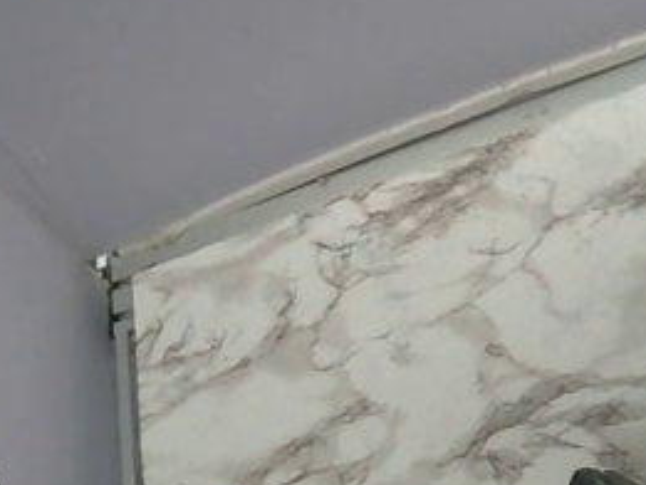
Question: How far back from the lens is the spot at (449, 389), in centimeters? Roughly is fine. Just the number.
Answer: 59

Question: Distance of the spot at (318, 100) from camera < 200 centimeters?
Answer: Yes

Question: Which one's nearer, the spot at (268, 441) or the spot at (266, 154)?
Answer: spot at (268, 441)

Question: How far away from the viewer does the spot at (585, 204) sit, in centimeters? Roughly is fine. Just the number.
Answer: 62

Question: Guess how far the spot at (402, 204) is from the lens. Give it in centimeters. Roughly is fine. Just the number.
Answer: 68

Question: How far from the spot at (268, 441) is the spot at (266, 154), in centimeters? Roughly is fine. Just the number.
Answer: 22

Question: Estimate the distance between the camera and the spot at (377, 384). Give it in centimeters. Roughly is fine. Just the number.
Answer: 61

